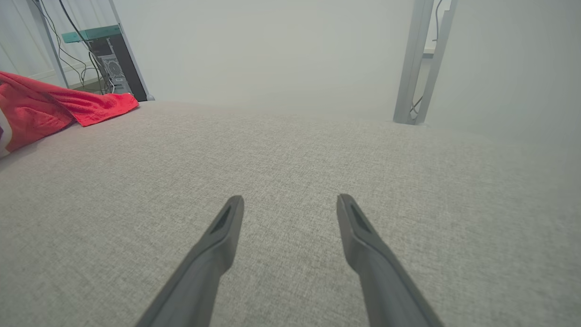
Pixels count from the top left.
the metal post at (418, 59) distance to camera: 51 centimetres
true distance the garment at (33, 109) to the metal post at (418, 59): 70 centimetres
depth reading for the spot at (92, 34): 129 centimetres
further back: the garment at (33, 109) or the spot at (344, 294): The garment at (33, 109)
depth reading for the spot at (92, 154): 25 centimetres
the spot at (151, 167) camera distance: 21 centimetres
